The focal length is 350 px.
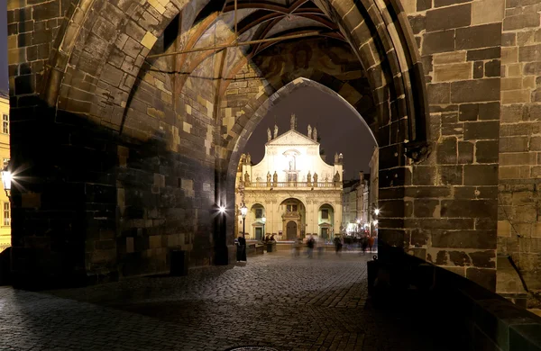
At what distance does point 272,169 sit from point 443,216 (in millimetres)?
41372

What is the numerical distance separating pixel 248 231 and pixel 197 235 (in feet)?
116

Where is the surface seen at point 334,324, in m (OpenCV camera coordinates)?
(0.95, 2.22, 5.20)

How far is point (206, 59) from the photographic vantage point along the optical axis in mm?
12500

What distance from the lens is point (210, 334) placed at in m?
4.70

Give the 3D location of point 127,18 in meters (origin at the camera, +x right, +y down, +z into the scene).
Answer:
(-3.32, -3.65, 8.11)

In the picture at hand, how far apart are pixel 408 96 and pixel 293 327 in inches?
162

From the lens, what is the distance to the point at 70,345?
13.9ft

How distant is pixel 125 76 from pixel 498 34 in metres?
7.85

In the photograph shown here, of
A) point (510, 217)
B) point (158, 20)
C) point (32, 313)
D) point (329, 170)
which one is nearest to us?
point (32, 313)

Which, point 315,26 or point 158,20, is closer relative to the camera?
point 158,20

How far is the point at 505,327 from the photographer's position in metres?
2.65

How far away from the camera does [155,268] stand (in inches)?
403

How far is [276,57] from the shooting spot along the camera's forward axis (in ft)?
42.5

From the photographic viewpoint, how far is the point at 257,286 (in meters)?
8.38

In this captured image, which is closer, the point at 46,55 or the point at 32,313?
the point at 32,313

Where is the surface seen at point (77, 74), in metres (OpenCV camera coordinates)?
(-4.30, -2.25, 7.76)

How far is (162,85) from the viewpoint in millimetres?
10688

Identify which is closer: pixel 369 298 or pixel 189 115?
pixel 369 298

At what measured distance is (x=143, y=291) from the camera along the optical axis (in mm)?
7520

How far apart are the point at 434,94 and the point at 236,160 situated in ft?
31.2

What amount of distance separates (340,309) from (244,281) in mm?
3589

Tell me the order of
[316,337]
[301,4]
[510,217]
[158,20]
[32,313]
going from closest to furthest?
[316,337], [32,313], [510,217], [158,20], [301,4]
